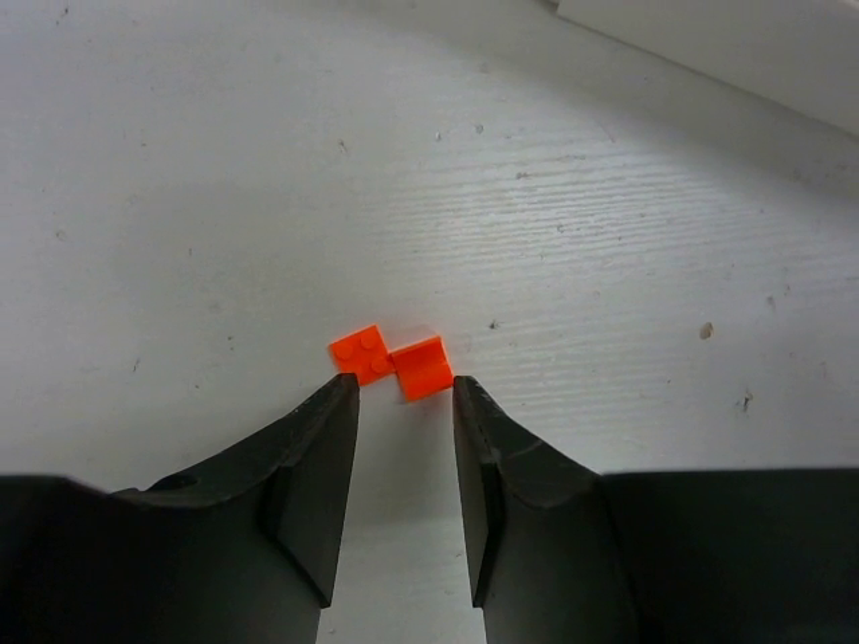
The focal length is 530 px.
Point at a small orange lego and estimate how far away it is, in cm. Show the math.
Pixel: (424, 374)
Edge pixels: (414, 345), (432, 393)
Apparent size = sqrt((432 - 414)^2 + (393 - 345)^2) = 51 px
True size ≈ 1.6 cm
Distance = focal length * true size / apparent size = 530 * 1.6 / 51 = 16.6 cm
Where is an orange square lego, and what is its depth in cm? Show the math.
Pixel: (359, 354)
Edge pixels: (351, 334), (371, 381)
Apparent size = sqrt((371 - 351)^2 + (381 - 334)^2) = 51 px
True size ≈ 1.6 cm
Distance = focal length * true size / apparent size = 530 * 1.6 / 51 = 16.6 cm
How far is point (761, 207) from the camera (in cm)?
17.3
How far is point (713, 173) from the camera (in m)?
0.172
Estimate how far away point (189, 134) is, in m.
0.160
